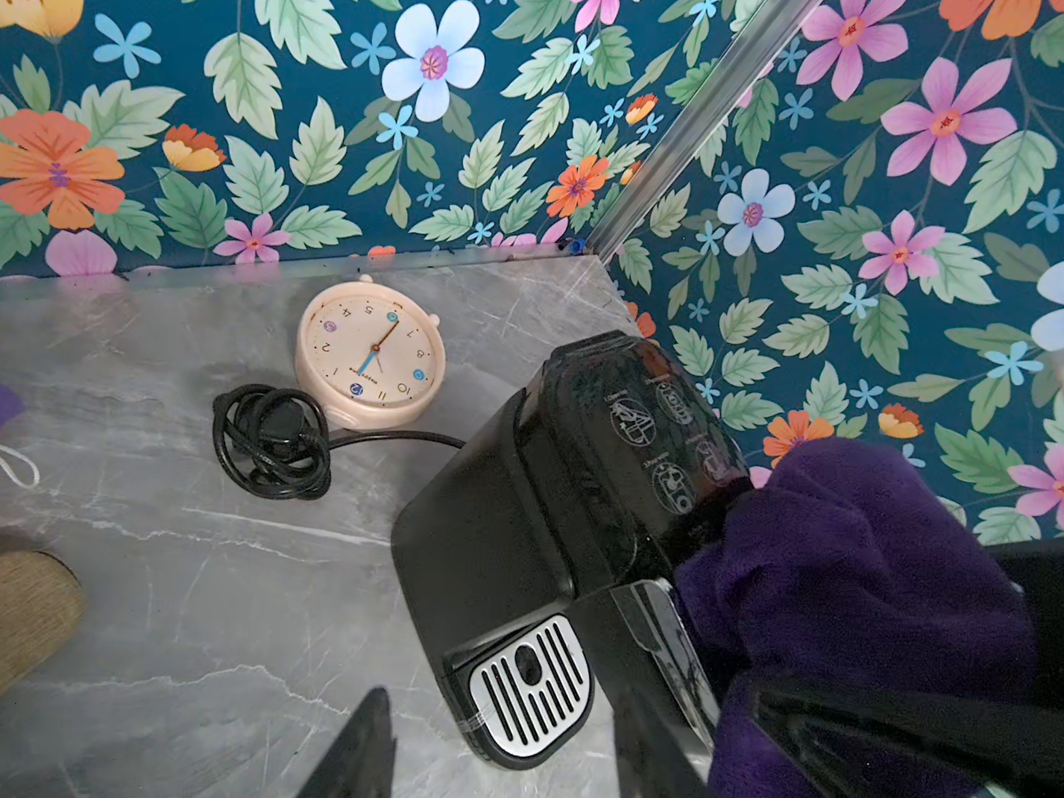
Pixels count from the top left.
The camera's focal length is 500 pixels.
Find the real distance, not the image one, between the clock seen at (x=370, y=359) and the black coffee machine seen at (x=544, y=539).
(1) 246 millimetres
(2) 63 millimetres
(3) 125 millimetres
(1) 246 millimetres
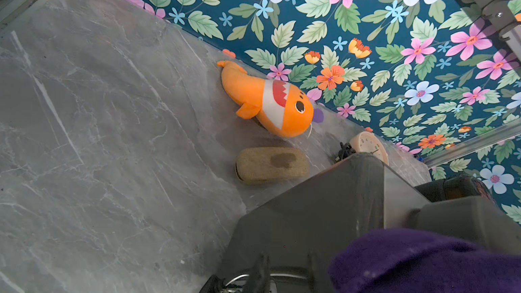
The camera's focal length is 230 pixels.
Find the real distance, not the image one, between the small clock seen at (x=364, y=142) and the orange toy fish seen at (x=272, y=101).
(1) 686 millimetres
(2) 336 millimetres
(2) 336 millimetres
